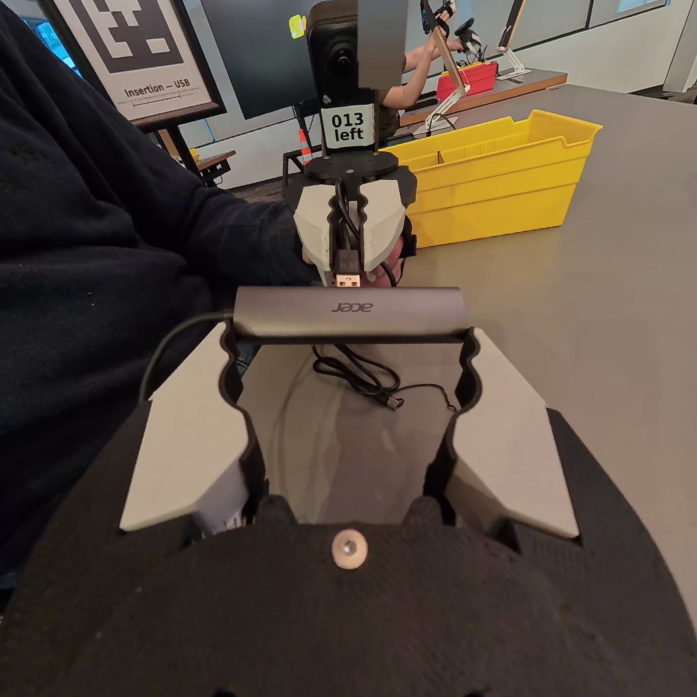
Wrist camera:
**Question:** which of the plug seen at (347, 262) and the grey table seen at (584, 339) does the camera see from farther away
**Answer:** That's the grey table.

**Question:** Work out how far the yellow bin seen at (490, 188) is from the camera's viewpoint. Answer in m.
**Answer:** The depth is 0.347 m.

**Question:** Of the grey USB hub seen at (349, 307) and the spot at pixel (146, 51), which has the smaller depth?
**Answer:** The grey USB hub seen at (349, 307) is closest.

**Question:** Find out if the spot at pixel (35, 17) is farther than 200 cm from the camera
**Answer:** Yes.

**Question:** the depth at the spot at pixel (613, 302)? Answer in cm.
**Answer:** Somewhere near 25.4 cm.

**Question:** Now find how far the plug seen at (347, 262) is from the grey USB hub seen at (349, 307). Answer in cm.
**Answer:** The distance is about 3.2 cm.

